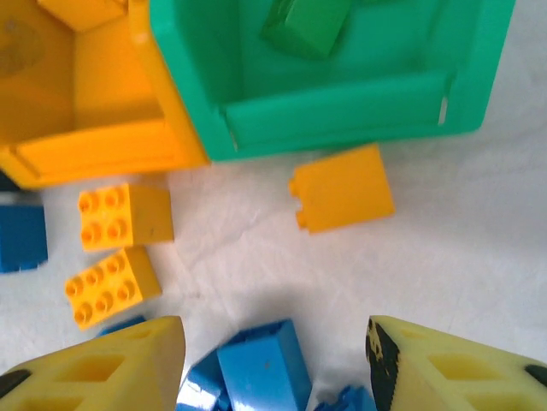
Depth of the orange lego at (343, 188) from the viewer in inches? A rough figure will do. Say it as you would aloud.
six inches
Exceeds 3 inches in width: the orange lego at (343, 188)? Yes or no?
no
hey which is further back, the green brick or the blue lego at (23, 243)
the blue lego
